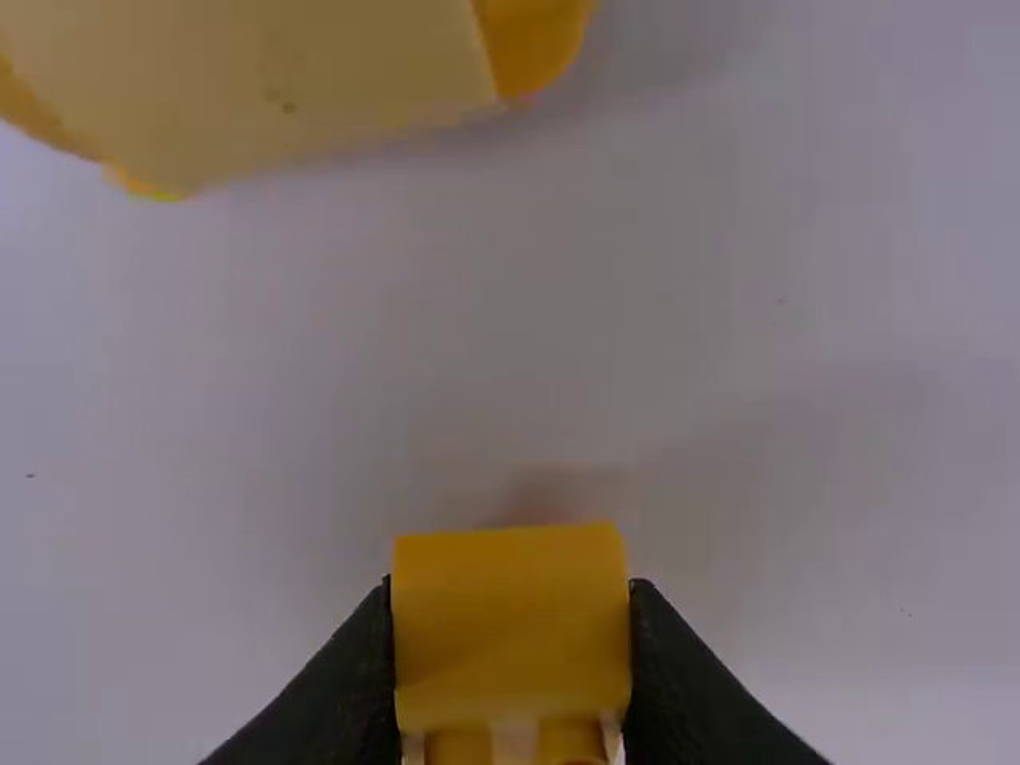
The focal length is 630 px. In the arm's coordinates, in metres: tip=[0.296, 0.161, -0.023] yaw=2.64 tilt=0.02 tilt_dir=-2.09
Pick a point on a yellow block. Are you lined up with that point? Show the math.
Yellow block: at (512, 622)
Going straight down, the gripper lands at: (516, 619)
Error right in the image: about 0.000 m
Error up in the image: about 0.009 m
Image right, in the arm's axes = (cos(yaw), sin(yaw)) = (cos(2.64), sin(2.64)) = (-0.877, 0.481)
Image up, in the arm's axes = (-sin(yaw), cos(yaw)) = (-0.481, -0.877)
Move = error right * image right + error up * image up = 0.000 * (-0.877, 0.481) + 0.009 * (-0.481, -0.877) = (-0.004, -0.008) m
Target = tip + move = (0.296, 0.161) + (-0.004, -0.008) = (0.292, 0.153) m
Distance to move = sqrt((-0.004)^2 + (-0.008)^2) = 0.009 m
Lined up (within 0.02 m)? 0.009 < 0.02, so yes
